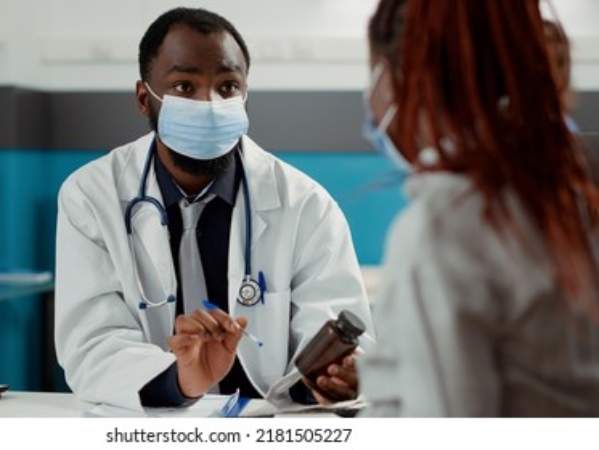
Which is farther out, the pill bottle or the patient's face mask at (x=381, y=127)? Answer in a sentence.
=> Given the pill bottle and the patient's face mask at (x=381, y=127), the farther one from the lens is the pill bottle.
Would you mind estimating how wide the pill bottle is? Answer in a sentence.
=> Edge to edge, the pill bottle spans 0.2 feet.
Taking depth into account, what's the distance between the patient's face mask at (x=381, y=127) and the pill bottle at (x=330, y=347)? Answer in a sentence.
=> The segment joining the patient's face mask at (x=381, y=127) and the pill bottle at (x=330, y=347) has a length of 1.8 feet.
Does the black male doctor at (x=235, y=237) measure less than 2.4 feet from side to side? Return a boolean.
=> true
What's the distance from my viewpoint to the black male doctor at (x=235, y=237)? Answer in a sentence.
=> The camera depth at the black male doctor at (x=235, y=237) is 11.0 feet.
